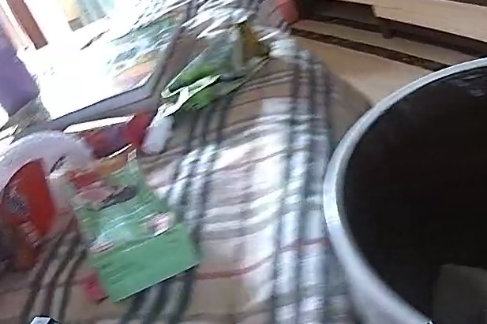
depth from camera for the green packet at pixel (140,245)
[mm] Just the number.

230

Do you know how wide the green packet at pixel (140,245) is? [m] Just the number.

0.045

